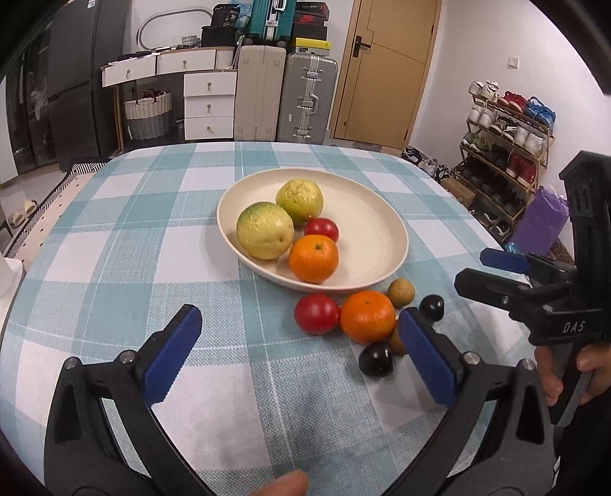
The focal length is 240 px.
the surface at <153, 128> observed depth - 1.360m
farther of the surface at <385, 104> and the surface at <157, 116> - The surface at <385, 104>
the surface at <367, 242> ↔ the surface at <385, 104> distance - 2.447m
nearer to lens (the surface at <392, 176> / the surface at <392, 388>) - The surface at <392, 388>
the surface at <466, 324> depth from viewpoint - 0.202m
